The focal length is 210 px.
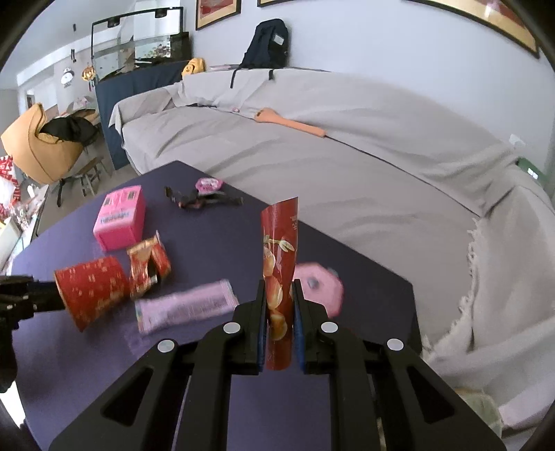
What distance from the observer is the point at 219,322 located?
206mm

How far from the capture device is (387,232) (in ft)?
1.25

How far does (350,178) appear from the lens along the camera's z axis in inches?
20.32

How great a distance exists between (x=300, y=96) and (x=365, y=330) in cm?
94.5

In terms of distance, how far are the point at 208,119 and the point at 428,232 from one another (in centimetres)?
107.8

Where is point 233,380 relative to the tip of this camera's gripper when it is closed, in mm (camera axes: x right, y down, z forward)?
(-42, 98, 31)

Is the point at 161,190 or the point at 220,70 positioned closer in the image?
the point at 161,190

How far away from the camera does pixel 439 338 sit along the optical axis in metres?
0.23

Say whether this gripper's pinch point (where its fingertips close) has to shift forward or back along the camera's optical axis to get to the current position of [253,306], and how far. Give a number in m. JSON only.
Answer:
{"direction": "back", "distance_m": 0.039}

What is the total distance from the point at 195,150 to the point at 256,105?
0.54 m

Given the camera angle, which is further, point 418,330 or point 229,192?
point 229,192

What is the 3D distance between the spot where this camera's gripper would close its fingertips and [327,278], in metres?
0.10

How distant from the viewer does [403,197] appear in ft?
1.55

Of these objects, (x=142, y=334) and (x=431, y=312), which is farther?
(x=431, y=312)

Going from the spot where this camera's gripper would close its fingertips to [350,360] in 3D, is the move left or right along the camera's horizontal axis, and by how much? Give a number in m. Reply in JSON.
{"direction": "right", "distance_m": 0.022}

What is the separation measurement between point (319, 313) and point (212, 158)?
23.65 inches

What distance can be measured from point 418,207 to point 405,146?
304mm

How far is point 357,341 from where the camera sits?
0.07m

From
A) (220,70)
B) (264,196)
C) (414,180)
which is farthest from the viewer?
(220,70)

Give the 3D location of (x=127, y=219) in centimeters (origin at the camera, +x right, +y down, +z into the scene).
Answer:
(-21.3, -2.0, 24.8)

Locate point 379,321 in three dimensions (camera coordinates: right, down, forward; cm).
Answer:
(11.6, 10.1, 21.4)

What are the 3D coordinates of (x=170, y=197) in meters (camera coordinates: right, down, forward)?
(-0.193, -0.064, 0.345)

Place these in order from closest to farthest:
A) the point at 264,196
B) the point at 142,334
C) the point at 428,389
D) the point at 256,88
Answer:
1. the point at 428,389
2. the point at 142,334
3. the point at 264,196
4. the point at 256,88

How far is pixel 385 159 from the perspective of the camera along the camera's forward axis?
2.189 feet

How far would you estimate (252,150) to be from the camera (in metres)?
0.62

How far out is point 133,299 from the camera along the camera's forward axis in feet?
0.67

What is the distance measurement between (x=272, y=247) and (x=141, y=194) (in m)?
0.32
